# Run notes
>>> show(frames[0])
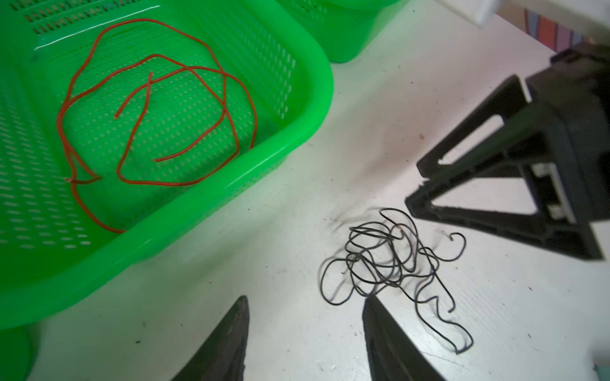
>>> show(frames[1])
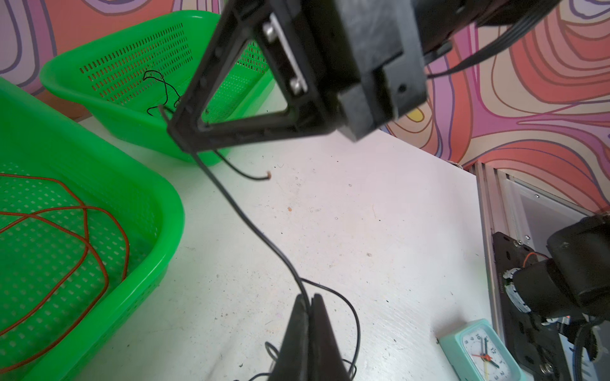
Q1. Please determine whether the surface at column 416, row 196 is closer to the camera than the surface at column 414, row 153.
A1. Yes.

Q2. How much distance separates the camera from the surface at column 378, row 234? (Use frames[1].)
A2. 13.5 inches from the camera.

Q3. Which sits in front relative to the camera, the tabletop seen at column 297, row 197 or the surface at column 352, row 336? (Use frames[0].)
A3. The surface at column 352, row 336 is closest.

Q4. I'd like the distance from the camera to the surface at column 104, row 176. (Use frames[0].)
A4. Around 8.6 inches.

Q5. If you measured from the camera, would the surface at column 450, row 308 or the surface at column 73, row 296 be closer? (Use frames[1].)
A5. The surface at column 73, row 296 is the nearer one.

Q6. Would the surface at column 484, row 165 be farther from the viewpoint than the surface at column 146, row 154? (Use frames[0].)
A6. No.

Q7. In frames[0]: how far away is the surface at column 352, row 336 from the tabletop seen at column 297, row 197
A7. Best guess: 5.1 inches.

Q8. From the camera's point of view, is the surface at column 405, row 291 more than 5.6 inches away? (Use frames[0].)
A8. Yes.

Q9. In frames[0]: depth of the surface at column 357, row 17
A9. Somewhere near 9.2 inches.

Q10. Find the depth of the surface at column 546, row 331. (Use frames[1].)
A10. Depth: 11.4 inches.

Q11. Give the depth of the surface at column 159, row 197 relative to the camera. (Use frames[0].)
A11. Looks like 8.5 inches.

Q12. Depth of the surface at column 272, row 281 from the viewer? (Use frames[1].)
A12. I'd say 10.6 inches.

